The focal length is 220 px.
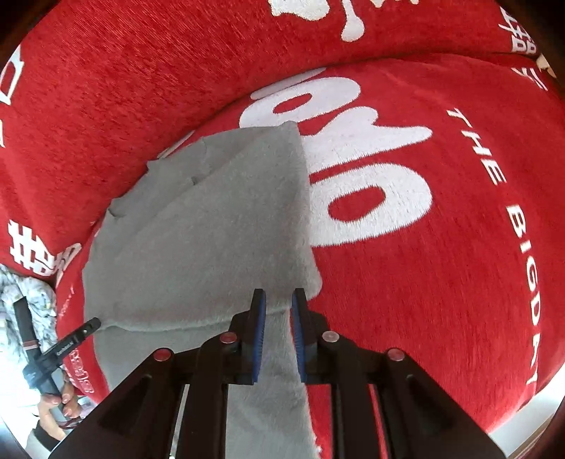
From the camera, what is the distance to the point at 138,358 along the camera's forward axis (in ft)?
0.703

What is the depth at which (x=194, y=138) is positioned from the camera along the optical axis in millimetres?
254

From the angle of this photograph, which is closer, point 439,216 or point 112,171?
point 439,216

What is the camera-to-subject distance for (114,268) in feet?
0.887

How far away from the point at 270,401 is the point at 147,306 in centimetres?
17.0

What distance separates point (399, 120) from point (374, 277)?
143 millimetres

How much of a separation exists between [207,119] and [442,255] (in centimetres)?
29.9

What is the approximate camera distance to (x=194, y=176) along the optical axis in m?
0.221

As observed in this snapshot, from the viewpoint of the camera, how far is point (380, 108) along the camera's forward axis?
162mm

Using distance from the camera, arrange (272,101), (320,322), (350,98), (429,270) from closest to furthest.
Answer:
(320,322), (429,270), (350,98), (272,101)

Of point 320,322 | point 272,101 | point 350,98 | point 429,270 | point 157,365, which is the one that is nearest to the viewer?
point 157,365

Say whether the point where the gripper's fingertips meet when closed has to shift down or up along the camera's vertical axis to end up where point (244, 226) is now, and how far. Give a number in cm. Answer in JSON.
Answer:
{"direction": "up", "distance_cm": 4.8}

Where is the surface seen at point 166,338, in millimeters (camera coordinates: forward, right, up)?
(197, -120, -107)

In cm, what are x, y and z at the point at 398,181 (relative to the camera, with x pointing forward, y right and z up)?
(14.4, 9.3, 4.5)

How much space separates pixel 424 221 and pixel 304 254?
9.3 cm

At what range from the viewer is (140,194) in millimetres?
271

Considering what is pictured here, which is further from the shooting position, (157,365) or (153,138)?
(153,138)

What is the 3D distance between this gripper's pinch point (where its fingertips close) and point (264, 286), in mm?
27

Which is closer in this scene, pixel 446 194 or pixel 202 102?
pixel 446 194

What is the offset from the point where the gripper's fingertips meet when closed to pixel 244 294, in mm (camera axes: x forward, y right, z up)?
(31, -26, -5)

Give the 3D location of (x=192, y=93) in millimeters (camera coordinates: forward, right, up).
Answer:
(178, -89, 155)

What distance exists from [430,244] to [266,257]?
122mm

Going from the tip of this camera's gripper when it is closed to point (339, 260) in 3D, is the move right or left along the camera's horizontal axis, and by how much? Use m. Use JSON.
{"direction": "right", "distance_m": 0.043}

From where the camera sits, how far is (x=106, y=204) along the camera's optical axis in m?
0.310

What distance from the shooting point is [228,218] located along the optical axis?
188 mm

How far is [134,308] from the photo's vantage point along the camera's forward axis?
22.4 cm

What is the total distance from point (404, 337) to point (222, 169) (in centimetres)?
21.5
